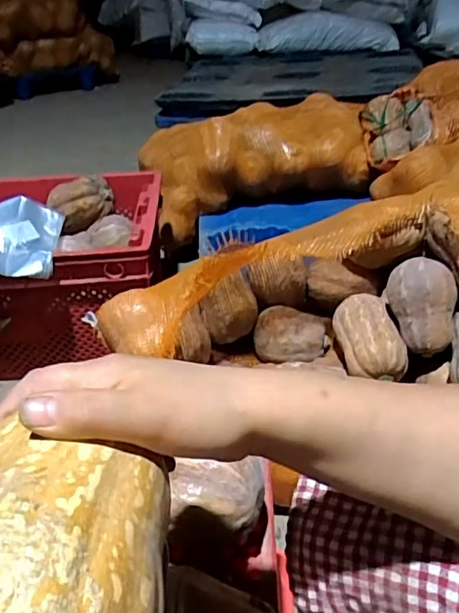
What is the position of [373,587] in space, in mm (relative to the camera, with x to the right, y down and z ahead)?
(90, 175, 327)

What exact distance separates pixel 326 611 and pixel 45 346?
89.2 cm

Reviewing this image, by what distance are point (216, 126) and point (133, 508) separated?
133.3 cm

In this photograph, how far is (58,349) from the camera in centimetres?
112.7

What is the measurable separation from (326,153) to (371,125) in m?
0.176

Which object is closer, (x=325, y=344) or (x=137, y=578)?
(x=137, y=578)

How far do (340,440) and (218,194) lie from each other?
1.256m

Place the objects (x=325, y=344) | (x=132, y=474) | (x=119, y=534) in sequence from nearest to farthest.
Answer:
(x=119, y=534) → (x=132, y=474) → (x=325, y=344)

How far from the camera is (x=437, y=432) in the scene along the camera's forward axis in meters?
0.268

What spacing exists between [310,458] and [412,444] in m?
0.052

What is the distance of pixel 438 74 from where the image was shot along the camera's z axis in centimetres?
143.5

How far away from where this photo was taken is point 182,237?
4.918ft

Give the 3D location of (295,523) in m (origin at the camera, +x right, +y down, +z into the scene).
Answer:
(0.048, 0.157, 0.381)

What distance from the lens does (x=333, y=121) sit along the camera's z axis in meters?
1.503

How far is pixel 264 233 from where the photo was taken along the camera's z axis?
54.32 inches

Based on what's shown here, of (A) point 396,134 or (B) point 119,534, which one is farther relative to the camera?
(A) point 396,134

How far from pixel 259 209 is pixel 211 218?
0.146m

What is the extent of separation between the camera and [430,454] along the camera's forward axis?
26.6 centimetres

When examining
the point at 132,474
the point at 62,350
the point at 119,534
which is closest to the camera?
the point at 119,534

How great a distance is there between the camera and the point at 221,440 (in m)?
0.238

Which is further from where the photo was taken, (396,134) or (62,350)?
(396,134)

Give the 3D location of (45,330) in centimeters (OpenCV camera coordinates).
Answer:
(-38.1, 4.9, 109.0)

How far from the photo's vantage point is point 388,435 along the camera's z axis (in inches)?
10.36
